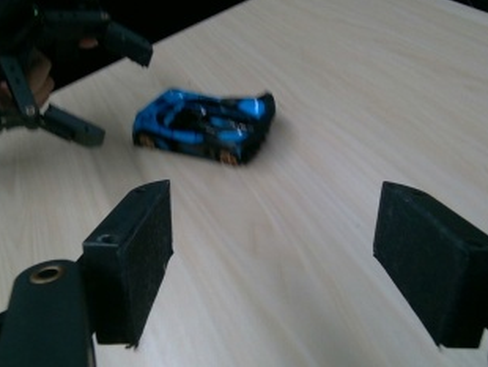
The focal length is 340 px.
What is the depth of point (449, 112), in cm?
29.8
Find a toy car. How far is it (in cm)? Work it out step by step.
Position in the image: (191, 123)
Edges: (134, 124), (268, 129)
Size in the image = √((268 − 134)² + (129 − 124)²) = 134 px
True size ≈ 13.2 cm
Depth = focal length × true size / size in the image = 340 × 13.2 / 134 = 33.5 cm
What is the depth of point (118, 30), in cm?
28.8
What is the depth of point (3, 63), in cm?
23.6
